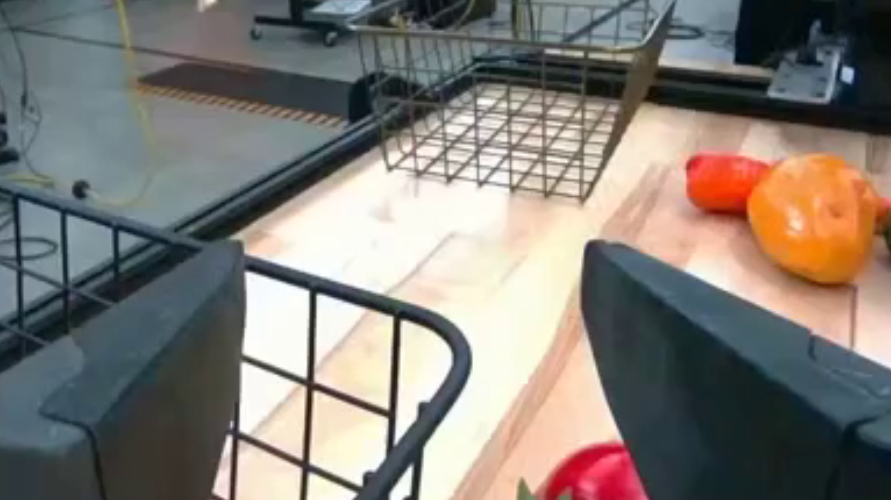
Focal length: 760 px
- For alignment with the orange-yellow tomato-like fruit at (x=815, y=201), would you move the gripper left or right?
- right
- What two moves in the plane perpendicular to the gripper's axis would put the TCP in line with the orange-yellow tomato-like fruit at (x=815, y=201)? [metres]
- 0.253 m to the right, 0.122 m down
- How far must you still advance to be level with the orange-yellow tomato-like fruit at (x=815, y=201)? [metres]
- 0.290 m
